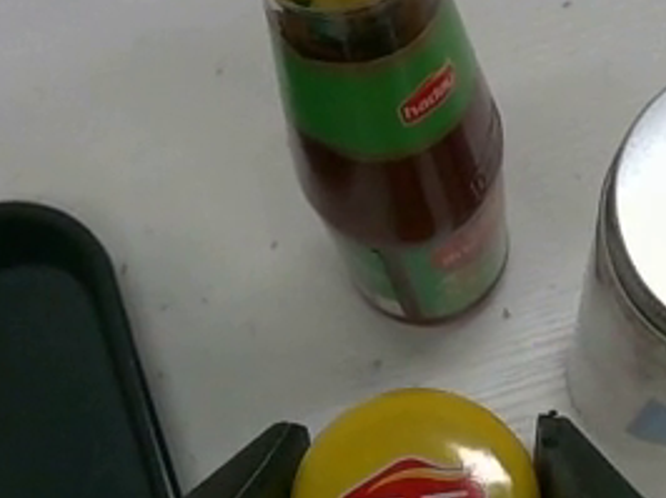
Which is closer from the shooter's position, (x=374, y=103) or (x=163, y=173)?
(x=374, y=103)

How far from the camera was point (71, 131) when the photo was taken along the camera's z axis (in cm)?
37.0

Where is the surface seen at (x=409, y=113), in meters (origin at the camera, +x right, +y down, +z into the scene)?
(0.015, -0.026, 0.196)

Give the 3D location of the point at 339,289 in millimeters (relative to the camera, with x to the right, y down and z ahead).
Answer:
(3, 14, 333)

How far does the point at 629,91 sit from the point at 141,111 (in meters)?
0.174

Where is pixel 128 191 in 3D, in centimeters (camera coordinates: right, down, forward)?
(-7.0, -2.0, 35.9)

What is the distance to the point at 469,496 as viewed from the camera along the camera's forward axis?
0.120 meters

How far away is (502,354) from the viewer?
1.037 ft

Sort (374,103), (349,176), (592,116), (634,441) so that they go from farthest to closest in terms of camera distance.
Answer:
(592,116)
(634,441)
(349,176)
(374,103)

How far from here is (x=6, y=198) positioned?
366mm

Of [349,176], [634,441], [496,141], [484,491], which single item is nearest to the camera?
[484,491]

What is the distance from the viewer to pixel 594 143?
13.16 inches

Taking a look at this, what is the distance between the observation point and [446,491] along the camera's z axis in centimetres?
12.0

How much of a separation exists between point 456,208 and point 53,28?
213 mm

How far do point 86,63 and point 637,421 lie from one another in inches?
9.54

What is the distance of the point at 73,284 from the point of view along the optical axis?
0.349m

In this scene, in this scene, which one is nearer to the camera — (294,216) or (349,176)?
(349,176)

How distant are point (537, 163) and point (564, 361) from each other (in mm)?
70

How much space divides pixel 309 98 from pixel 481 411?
8.7 cm

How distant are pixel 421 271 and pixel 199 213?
11.4cm

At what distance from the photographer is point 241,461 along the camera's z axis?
0.125m

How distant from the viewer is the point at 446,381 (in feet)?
1.037

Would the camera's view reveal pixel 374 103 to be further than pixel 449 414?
Yes
